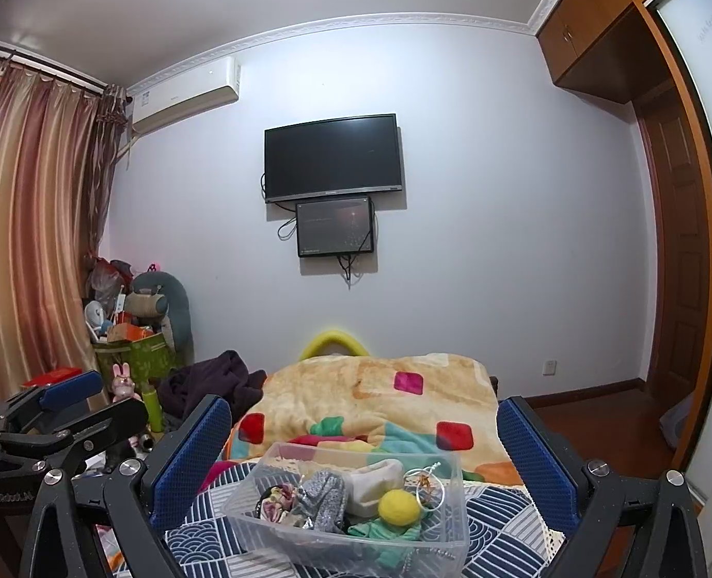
Prompt: Give a pixel on a TV, and its distance along the optical axis in m.
Response: column 334, row 157, 1.56 m

Prompt: Could you check which is nearer to the camera, the multicoloured patch blanket at column 387, row 403 or the spot at pixel column 607, row 205?
Response: multicoloured patch blanket at column 387, row 403

Prompt: How far is the smaller screen at column 335, row 228 from the spot at pixel column 461, row 239 (m)? Digits only.
Response: 0.65

